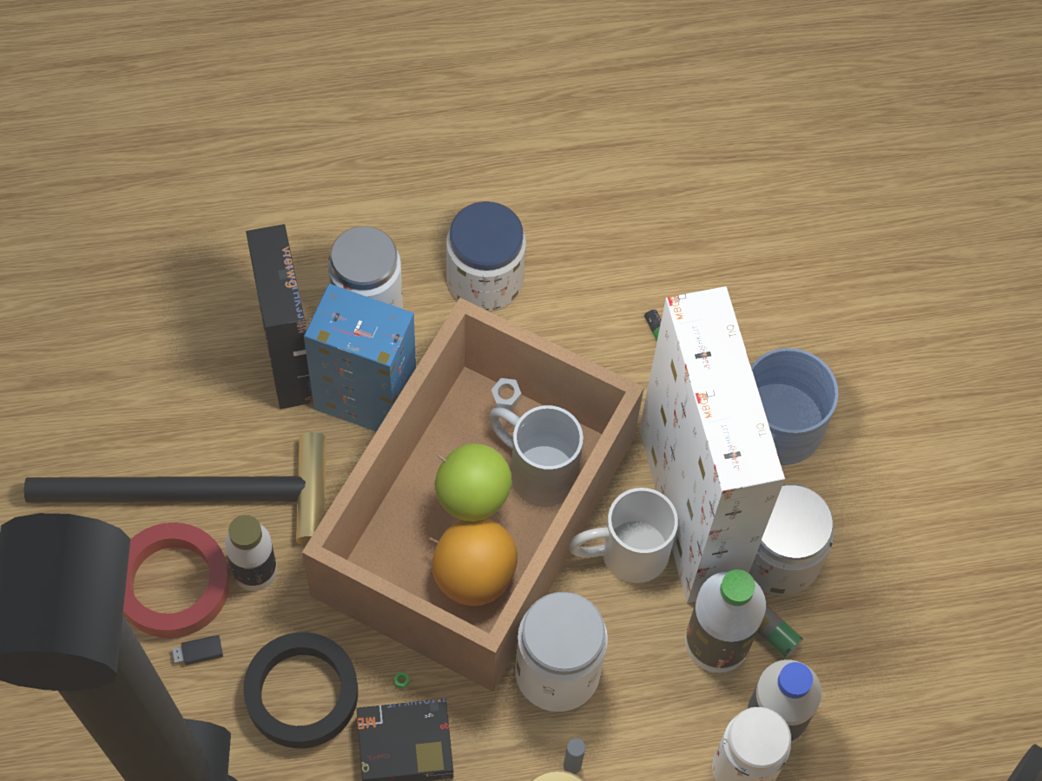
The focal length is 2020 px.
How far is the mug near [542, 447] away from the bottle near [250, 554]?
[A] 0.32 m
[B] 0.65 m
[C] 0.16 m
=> [A] 0.32 m
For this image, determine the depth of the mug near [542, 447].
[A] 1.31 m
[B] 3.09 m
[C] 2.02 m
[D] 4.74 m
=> [C] 2.02 m
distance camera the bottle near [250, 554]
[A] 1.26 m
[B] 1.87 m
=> [B] 1.87 m
